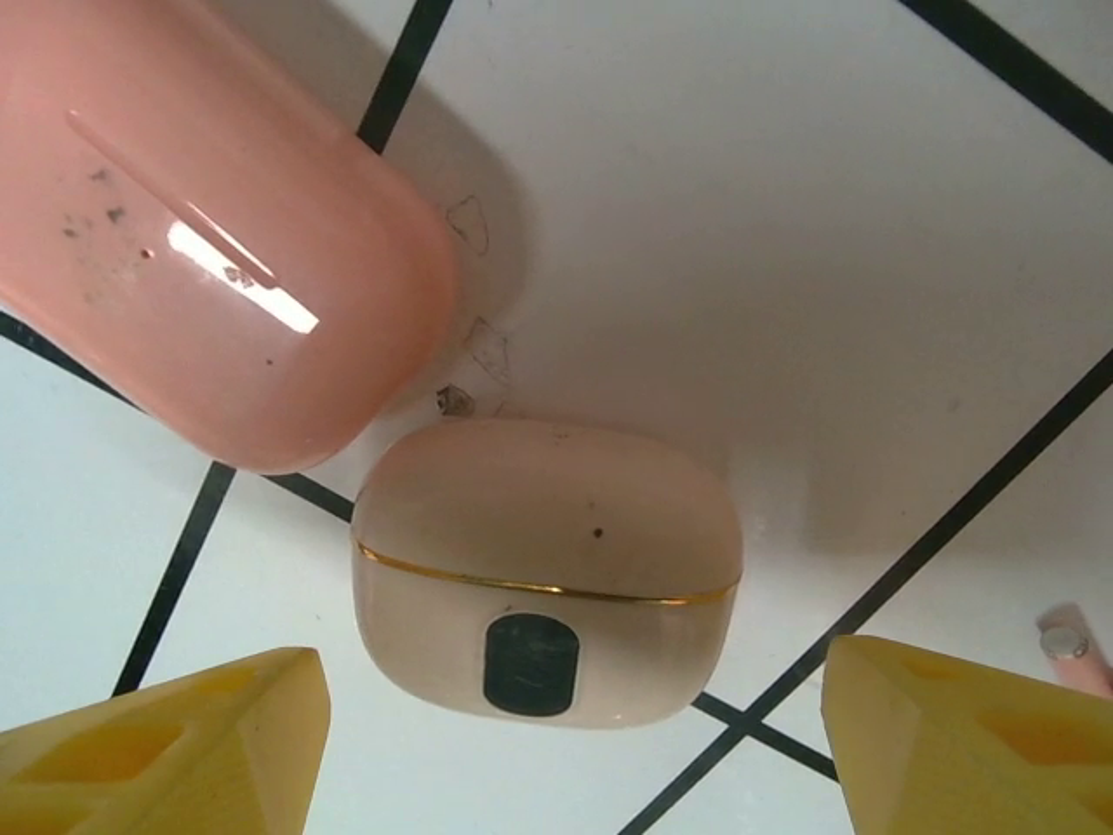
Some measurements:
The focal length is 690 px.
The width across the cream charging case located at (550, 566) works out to 5.1 cm.
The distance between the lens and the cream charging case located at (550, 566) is 8.7 cm.
